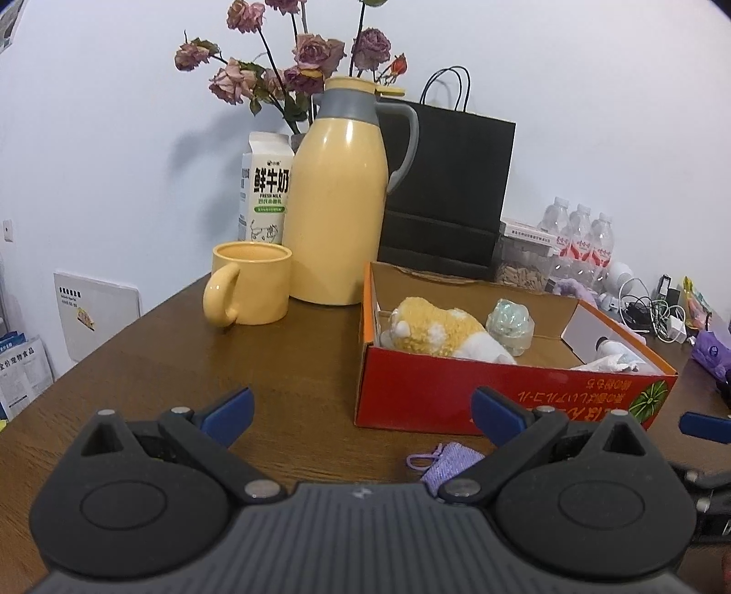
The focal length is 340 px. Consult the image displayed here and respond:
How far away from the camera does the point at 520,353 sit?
0.385 metres

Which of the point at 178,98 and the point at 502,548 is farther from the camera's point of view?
the point at 178,98

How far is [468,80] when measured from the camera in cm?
55.7

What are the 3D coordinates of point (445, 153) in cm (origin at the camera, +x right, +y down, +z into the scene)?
(13.9, -25.6, 52.6)

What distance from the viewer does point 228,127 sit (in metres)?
0.626

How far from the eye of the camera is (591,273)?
0.624 meters

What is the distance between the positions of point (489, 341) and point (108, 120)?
3.297ft

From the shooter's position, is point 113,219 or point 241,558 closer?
point 241,558

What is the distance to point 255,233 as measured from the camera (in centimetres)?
52.1

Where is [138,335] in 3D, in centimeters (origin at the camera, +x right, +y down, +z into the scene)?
(-24.1, 3.2, 30.7)

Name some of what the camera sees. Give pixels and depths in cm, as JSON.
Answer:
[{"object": "brown wooden tabletop", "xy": [151, 361], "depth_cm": 27.2}]

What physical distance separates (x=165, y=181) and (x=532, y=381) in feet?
2.698

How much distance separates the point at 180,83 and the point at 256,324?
2.145 feet

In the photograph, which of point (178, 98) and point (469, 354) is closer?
point (469, 354)

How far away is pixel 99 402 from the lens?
20.2 centimetres

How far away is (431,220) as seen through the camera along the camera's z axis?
563mm

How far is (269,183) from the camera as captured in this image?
1.641ft

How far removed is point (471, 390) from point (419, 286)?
0.740 feet
